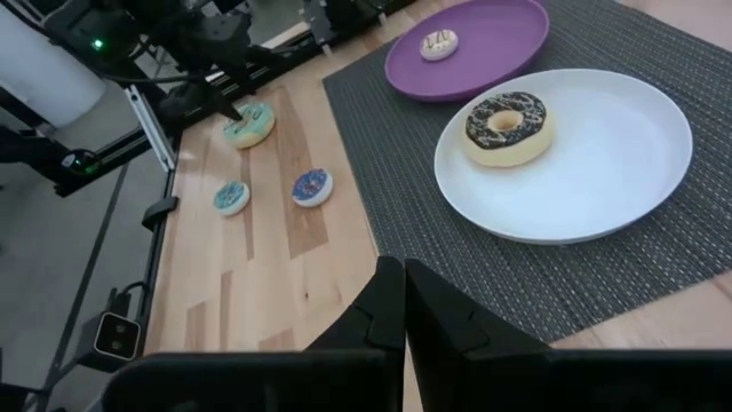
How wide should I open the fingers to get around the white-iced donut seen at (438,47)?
1.8 inches.
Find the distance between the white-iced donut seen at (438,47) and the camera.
18.7 inches.
